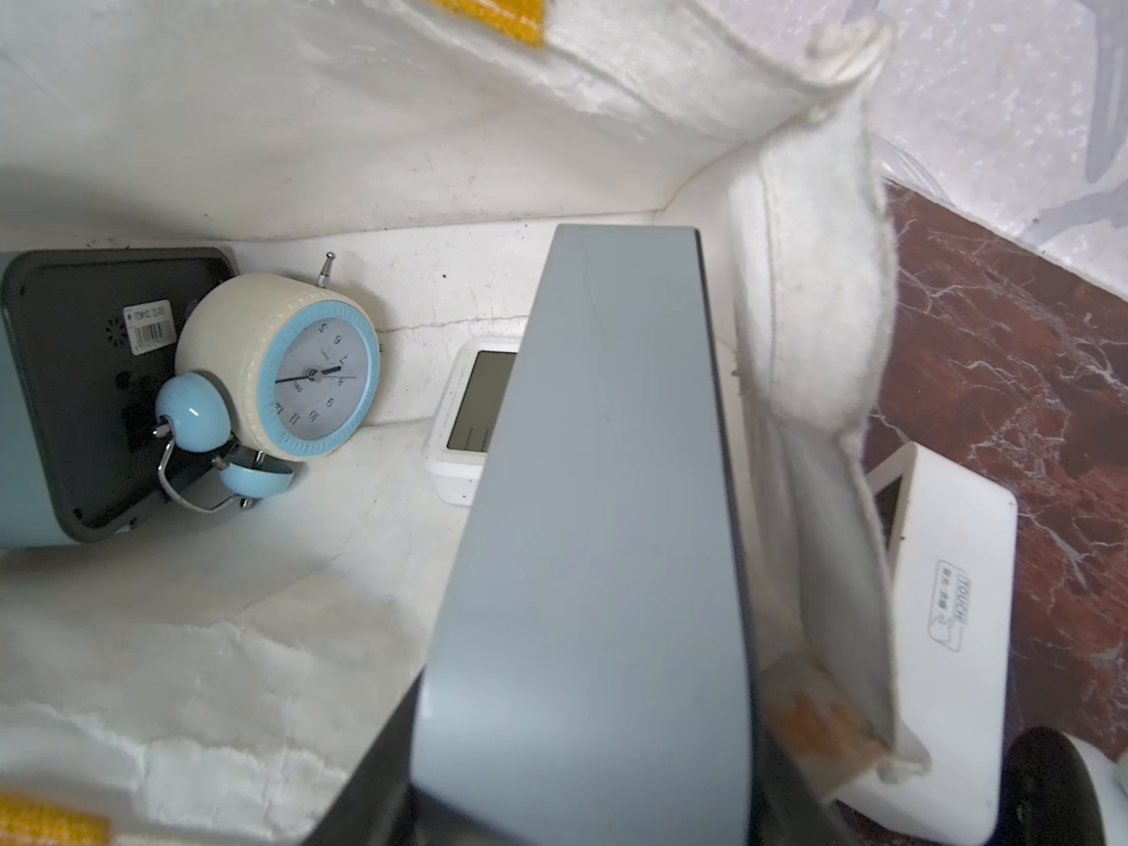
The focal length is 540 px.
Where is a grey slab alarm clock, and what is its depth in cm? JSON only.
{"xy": [64, 366], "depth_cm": 19.6}
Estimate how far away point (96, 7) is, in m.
0.129
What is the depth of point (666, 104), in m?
0.116
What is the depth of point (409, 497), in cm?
27.4
